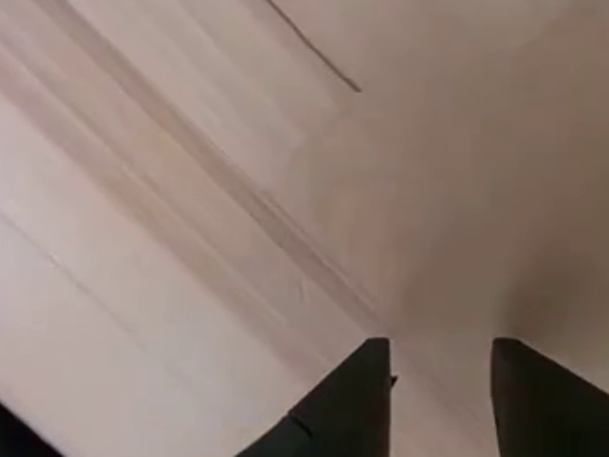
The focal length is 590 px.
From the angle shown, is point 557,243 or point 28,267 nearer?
point 557,243

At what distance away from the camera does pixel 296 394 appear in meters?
0.127

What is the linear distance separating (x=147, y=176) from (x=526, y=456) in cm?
8.6

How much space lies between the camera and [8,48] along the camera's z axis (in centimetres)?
12.3

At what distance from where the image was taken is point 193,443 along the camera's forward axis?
0.141m

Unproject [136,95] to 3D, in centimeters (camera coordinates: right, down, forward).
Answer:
(-3.0, -2.5, 11.7)

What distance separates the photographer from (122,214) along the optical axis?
4.98 inches

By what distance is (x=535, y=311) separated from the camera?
104 mm

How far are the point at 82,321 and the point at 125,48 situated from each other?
6.1cm

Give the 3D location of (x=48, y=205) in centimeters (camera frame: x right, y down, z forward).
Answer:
(-5.2, -0.4, 13.2)

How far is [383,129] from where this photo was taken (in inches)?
4.09

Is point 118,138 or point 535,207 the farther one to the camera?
point 118,138

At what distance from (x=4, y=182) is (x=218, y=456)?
0.075m

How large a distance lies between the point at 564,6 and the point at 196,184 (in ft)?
0.239

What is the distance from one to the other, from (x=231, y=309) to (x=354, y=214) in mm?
35

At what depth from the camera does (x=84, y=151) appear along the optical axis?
0.125 m

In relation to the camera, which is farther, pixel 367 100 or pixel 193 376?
pixel 193 376

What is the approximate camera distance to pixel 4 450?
15.7 centimetres

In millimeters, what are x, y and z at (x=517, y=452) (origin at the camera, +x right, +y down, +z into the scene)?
(32, 34, 83)

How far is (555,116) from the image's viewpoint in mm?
94
